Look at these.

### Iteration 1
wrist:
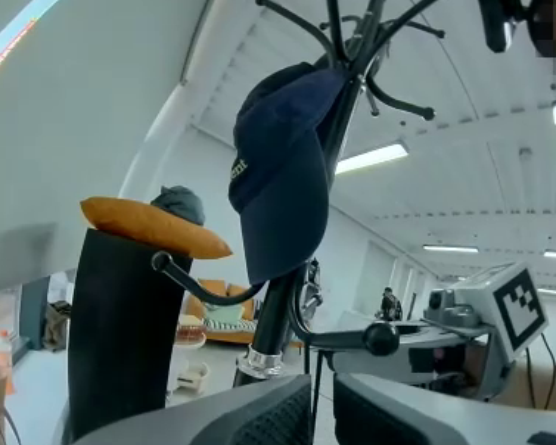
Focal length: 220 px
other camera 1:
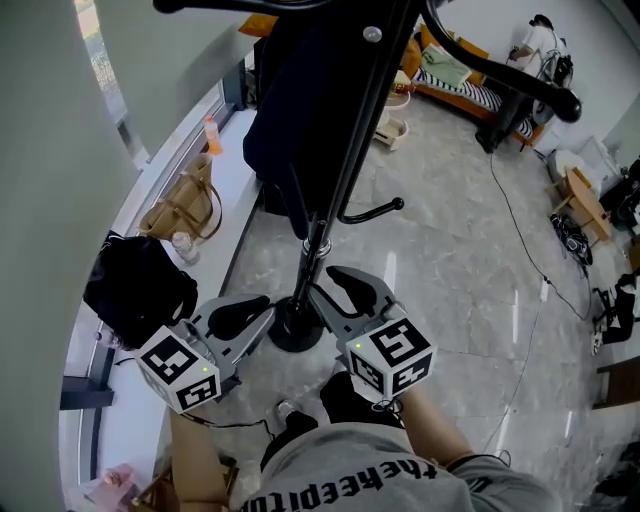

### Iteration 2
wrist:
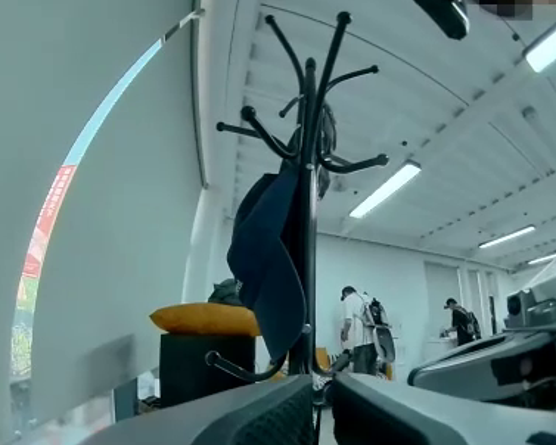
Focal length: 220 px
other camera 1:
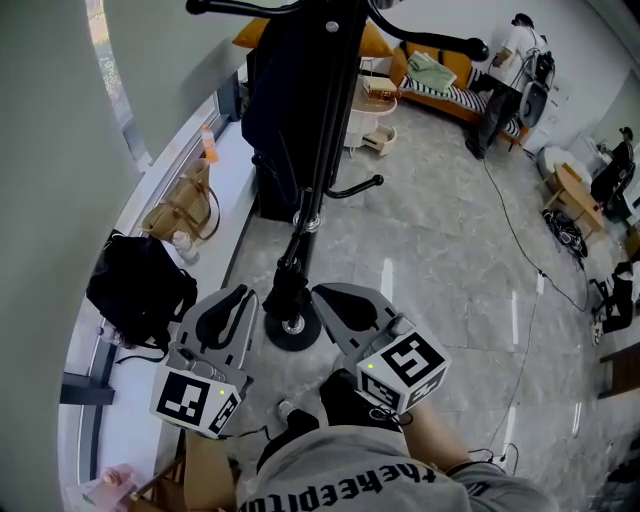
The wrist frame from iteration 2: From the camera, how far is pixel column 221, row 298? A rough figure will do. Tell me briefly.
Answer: Approximately 3 ft.
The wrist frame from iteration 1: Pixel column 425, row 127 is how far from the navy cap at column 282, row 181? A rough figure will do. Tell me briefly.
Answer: Around 8 ft, point to point.
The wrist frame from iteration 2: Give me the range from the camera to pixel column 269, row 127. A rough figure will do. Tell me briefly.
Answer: Depth: 7 ft.
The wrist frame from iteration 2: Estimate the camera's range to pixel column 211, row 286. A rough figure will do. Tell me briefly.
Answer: About 7 ft.
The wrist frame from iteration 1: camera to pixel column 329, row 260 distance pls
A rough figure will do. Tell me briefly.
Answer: 13 ft from the camera.
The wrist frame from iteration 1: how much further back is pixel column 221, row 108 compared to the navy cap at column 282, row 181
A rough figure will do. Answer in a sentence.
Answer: The gap is 9 ft.
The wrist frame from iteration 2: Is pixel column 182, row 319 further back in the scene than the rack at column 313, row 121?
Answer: Yes.
